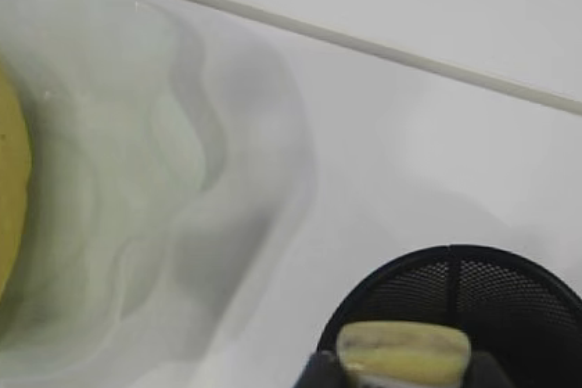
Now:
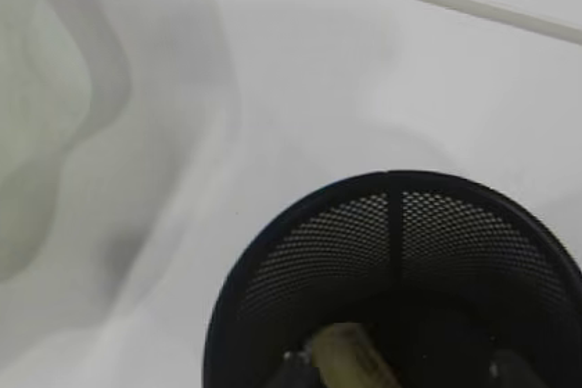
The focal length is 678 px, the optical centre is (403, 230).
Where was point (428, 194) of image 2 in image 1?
[481, 263]
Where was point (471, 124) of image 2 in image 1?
[514, 192]
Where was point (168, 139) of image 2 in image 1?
[257, 202]
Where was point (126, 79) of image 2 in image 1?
[223, 151]
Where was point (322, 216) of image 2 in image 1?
[397, 279]
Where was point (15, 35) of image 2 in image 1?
[137, 116]
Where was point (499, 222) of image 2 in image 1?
[536, 286]
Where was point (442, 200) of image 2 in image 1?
[492, 268]
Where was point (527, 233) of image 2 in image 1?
[558, 296]
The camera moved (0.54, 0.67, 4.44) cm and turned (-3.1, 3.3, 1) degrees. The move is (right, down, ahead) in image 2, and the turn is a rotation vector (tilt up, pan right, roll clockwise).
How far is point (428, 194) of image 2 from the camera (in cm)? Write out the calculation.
In image 1: (481, 263)
Lens distortion: small
With the camera's turn undone = (481, 263) rotated by (3.1, -3.3, -1) degrees = (442, 225)
Parallax in y = 225 - 194 = 31 px
Pixels from centre = 225 - 230 = -5 px
Depth = (focal length * move down - pixels from centre * move ahead) / parallax = (678 * 0.67 - (-5) * 4.44) / 31 = (454.26 - (-22.2)) / 31 = 476.46 / 31 = 15.4 cm
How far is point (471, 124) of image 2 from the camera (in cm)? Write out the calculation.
In image 1: (514, 192)
Lens distortion: small
With the camera's turn undone = (514, 192) rotated by (3.1, -3.3, -1) degrees = (474, 154)
Parallax in y = 154 - 124 = 30 px
Pixels from centre = 154 - 230 = -76 px
Depth = (focal length * move down - pixels from centre * move ahead) / parallax = (678 * 0.67 - (-76) * 4.44) / 30 = (454.26 - (-337.44)) / 30 = 791.7 / 30 = 26.4 cm
